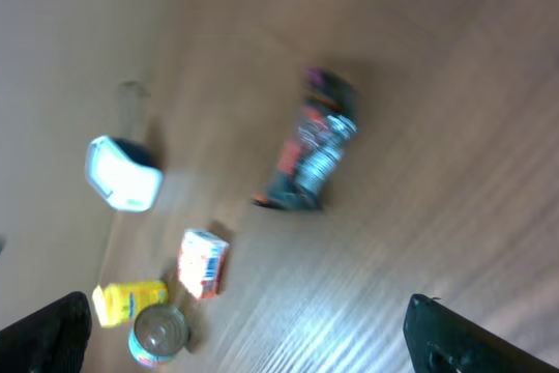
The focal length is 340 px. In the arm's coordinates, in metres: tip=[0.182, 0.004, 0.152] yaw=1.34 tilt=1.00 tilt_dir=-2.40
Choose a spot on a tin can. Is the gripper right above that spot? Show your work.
Tin can: at (159, 332)
Going straight down, the gripper lands at: (471, 256)
Error right in the picture ≈ -0.351 m
Error up in the picture ≈ -0.138 m
Picture right, in the arm's axes = (cos(yaw), sin(yaw)) = (cos(1.34), sin(1.34)) = (0.229, 0.973)
Picture up, in the arm's axes = (-sin(yaw), cos(yaw)) = (-0.973, 0.229)
Move = error right × picture right + error up × picture up = -0.351 × (0.229, 0.973) + (-0.138) × (-0.973, 0.229) = (0.054, -0.373) m
Target = tip + move = (0.182, 0.004) + (0.054, -0.373) = (0.236, -0.369) m
Length of the move = √(0.054² + (-0.373)²) = 0.377 m
Lined up (within 0.02 m)? 0.377 ≥ 0.02, so no
